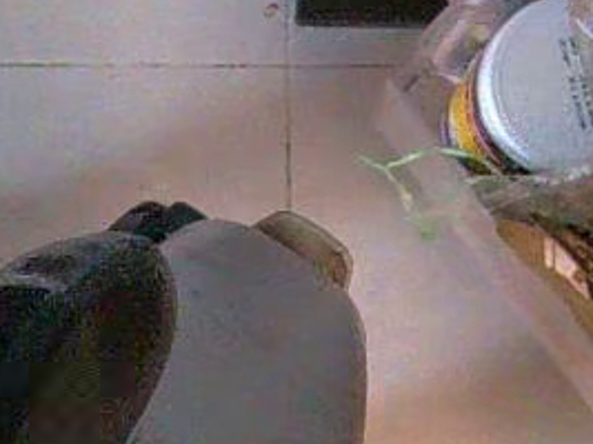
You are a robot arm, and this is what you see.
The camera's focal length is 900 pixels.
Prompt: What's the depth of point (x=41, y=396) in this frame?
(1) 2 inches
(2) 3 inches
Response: 2

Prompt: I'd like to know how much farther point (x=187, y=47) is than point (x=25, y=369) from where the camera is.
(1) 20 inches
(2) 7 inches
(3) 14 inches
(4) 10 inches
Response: 1

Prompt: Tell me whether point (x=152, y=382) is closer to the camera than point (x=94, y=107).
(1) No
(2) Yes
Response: 2

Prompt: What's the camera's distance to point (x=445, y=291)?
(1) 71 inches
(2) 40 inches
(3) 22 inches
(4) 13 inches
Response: 3

